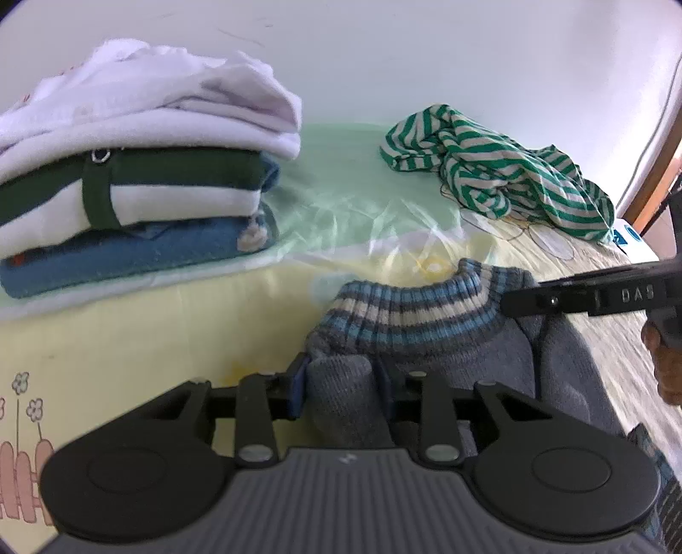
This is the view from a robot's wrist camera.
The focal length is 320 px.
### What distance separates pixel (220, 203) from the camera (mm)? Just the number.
164

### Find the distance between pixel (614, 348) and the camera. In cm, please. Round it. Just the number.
22

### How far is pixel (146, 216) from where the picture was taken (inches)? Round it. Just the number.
6

